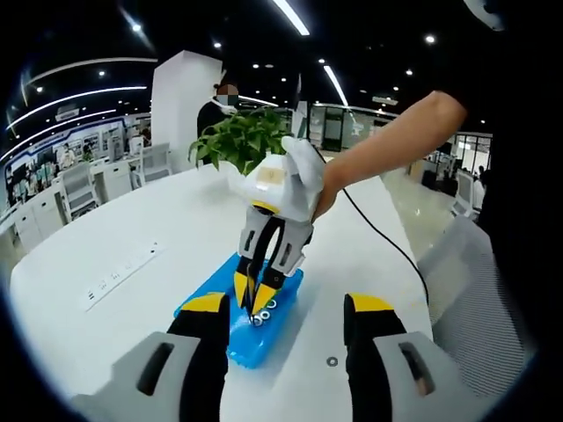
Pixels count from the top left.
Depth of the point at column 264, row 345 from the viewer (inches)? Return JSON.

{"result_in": 6.5}

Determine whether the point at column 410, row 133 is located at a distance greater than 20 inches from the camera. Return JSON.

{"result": false}

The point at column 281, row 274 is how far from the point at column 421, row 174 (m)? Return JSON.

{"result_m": 5.480}

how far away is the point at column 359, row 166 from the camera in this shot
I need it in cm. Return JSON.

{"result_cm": 23.5}

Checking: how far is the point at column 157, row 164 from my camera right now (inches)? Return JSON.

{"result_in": 82.5}

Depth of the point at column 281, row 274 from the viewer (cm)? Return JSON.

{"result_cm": 20.3}

